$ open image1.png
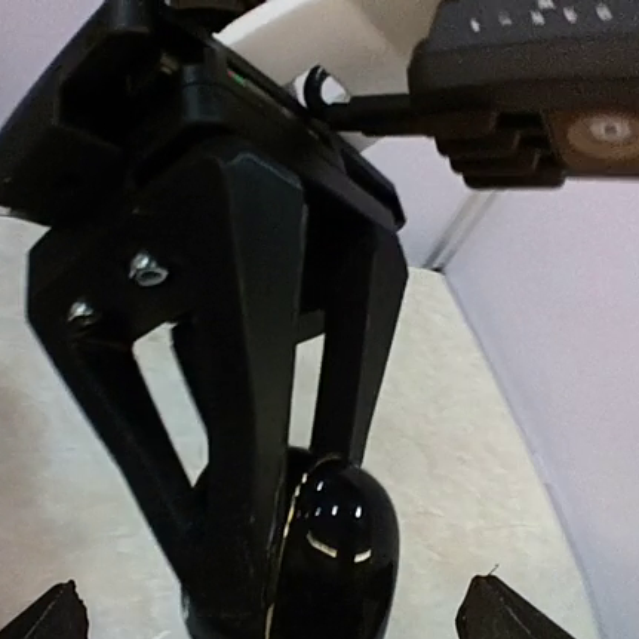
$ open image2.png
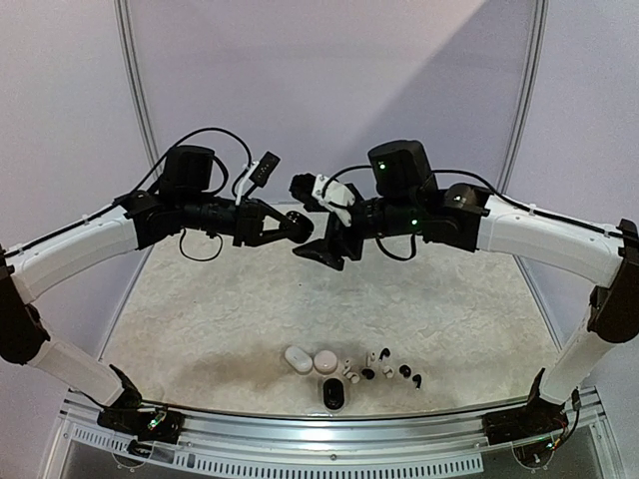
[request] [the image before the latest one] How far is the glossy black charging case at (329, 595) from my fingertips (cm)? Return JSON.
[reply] {"estimate_cm": 2.3}
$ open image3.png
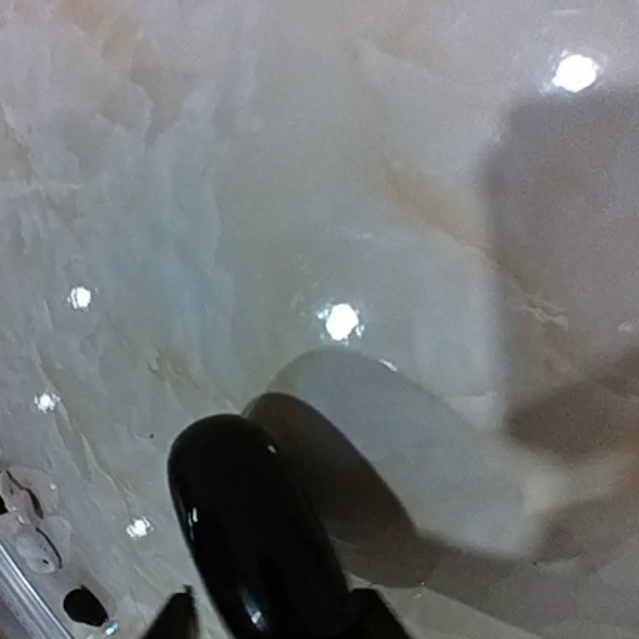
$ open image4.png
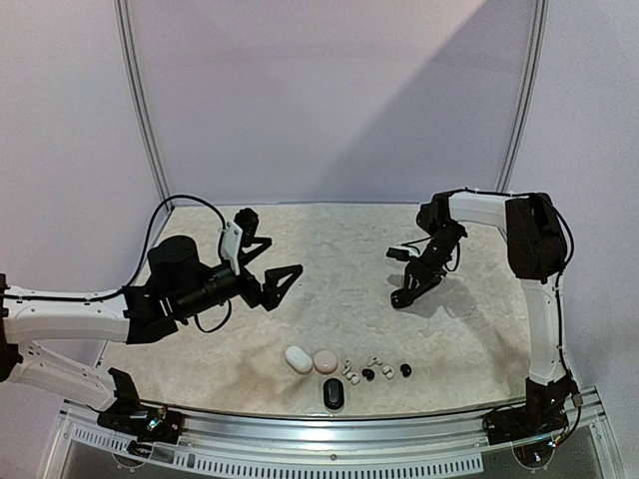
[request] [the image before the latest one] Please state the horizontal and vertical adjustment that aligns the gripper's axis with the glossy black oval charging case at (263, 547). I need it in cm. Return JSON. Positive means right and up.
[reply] {"right_cm": -0.2, "up_cm": 2.2}
